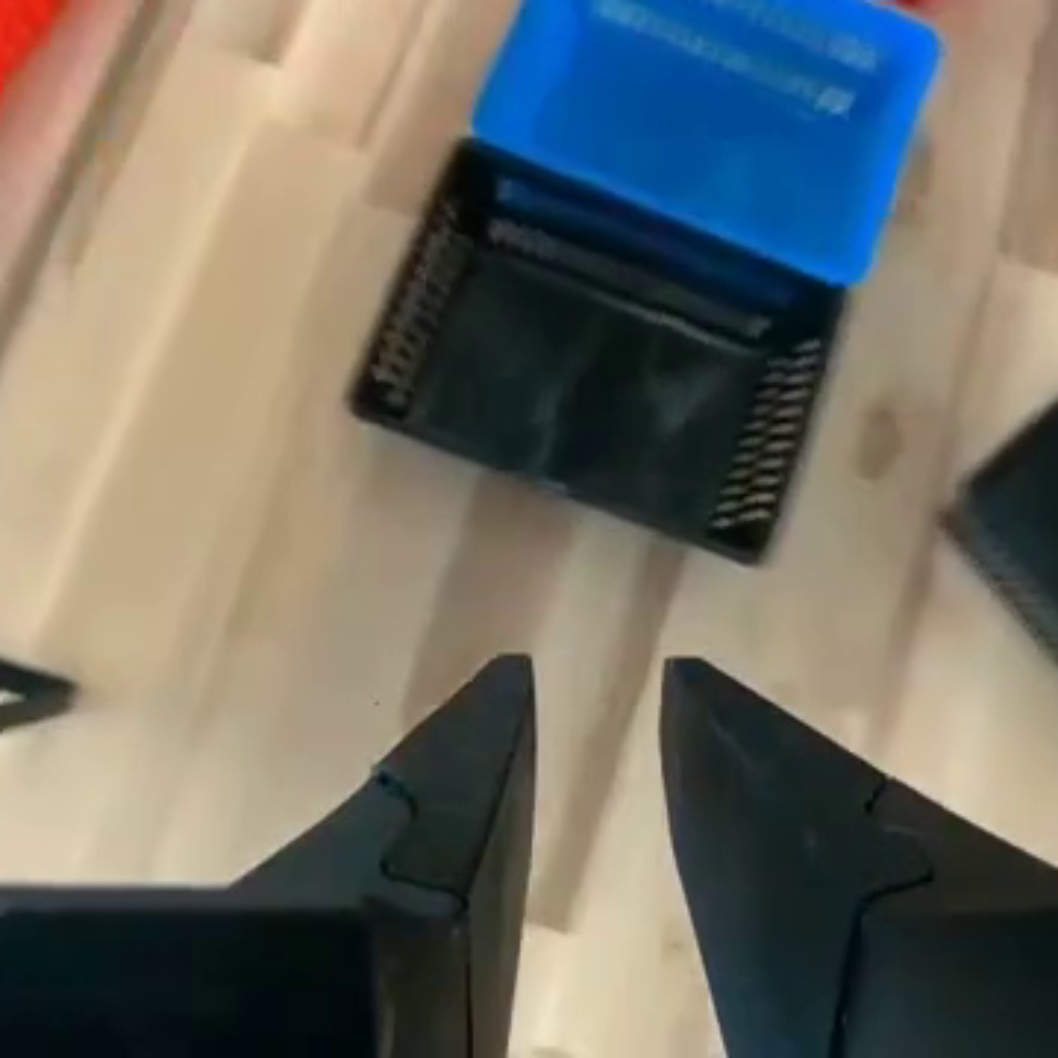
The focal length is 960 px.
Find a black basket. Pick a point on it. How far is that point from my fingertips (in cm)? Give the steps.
Where the fingertips would meet: at (615, 704), depth ≈ 11.0 cm
Black basket: at (601, 354), depth ≈ 39.3 cm
Ahead = object depth − fingertip depth = 39.3 − 11.0 = 28.3 cm
Right of the fingertips ≈ 2.0 cm
Down from the fingertips ≈ -9.5 cm
Straight-line distance = √(ahead² + right² + down²) = √(28.3² + 2.0² + (-9.5)²) = 29.9 cm
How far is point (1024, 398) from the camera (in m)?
0.407
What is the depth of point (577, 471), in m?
0.383
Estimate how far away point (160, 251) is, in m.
0.385
